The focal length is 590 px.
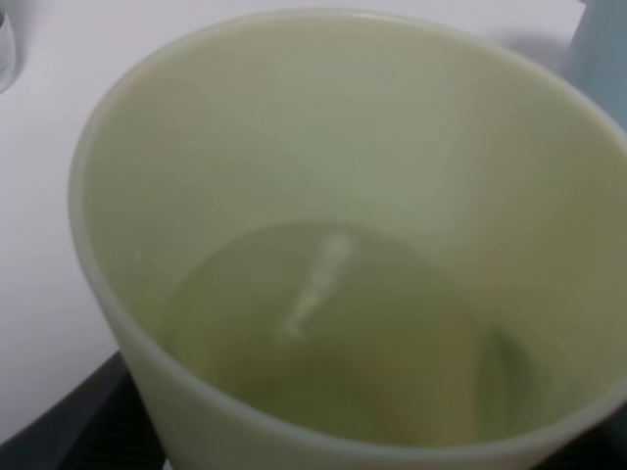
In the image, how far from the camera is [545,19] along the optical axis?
1.387 ft

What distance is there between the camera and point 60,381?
0.597ft

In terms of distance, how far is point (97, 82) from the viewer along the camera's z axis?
11.68 inches

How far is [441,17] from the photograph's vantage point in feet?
1.401

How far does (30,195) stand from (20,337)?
69 millimetres

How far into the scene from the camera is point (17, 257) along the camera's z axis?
0.213m

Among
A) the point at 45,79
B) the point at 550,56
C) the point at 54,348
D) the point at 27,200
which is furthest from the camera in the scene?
the point at 550,56

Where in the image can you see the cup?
(343, 196)

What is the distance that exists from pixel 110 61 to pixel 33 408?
20.0 centimetres

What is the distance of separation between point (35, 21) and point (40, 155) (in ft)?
0.378

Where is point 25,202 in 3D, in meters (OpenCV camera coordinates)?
(-0.112, -0.014, 0.233)

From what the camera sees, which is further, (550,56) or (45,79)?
(550,56)

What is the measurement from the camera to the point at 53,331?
0.636ft

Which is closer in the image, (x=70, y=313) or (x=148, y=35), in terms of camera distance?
(x=70, y=313)

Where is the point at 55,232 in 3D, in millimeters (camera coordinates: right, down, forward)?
(-97, -2, 225)

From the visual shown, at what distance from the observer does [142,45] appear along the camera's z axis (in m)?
0.328

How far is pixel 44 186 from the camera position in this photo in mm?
241
